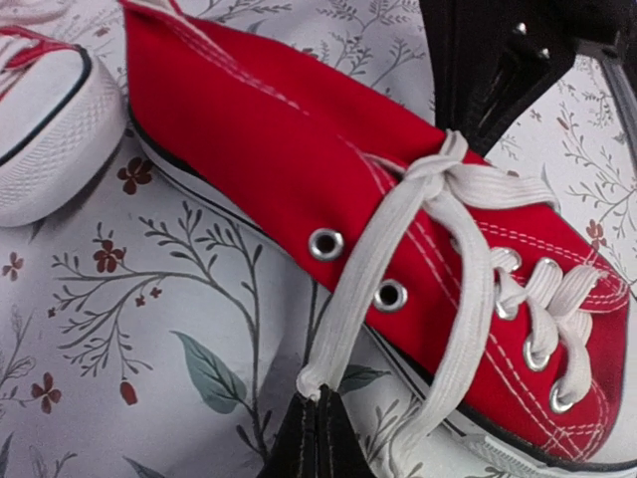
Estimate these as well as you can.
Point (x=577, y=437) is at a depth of 6.1 centimeters.
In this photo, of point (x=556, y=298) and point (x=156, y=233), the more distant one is point (x=156, y=233).
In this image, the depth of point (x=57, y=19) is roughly 16.9 centimeters.
